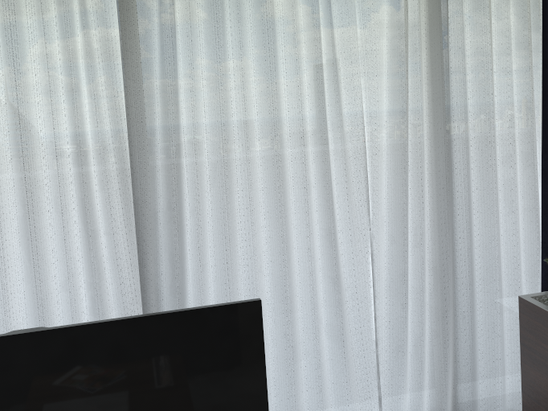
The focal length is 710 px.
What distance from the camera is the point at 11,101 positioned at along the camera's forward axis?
3.03 meters

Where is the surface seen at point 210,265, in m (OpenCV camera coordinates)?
(-0.30, 0.28, 3.37)

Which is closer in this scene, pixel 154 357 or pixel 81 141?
pixel 154 357

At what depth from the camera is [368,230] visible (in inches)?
136

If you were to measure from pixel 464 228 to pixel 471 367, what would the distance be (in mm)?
718

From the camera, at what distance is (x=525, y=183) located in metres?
3.63

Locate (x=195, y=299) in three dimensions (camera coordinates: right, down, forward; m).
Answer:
(-0.36, 0.43, 3.34)

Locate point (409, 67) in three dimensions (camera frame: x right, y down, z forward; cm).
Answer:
(66, -67, 342)

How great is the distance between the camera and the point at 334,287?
3.44m

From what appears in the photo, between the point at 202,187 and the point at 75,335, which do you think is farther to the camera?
the point at 202,187

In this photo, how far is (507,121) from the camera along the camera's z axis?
3.54 m

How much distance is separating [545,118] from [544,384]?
140 cm

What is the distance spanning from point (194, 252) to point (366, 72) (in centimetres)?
117

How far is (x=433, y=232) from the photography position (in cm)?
357

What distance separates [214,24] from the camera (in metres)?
3.11

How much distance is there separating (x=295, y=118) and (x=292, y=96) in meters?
0.10

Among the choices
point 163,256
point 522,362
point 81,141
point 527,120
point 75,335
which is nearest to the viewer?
point 75,335

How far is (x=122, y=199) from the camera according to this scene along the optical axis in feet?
10.6

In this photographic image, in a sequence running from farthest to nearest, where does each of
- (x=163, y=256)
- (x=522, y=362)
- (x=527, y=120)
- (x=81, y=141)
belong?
1. (x=527, y=120)
2. (x=163, y=256)
3. (x=81, y=141)
4. (x=522, y=362)

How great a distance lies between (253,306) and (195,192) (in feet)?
4.34

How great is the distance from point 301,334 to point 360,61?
135cm

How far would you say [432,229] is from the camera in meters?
3.58

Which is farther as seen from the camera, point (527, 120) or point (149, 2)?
point (527, 120)
